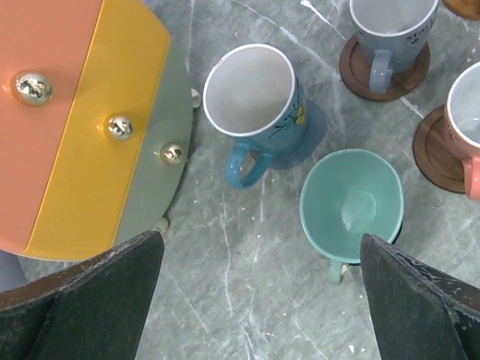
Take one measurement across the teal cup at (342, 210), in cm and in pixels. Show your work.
Physical size ≈ 9.1 cm
Edge pixels: (308, 239), (393, 170)
Size in pixels = √((393 - 308)² + (239 - 170)²) = 109 px
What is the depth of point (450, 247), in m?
0.329
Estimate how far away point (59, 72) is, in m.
0.249
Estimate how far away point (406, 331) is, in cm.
10.3
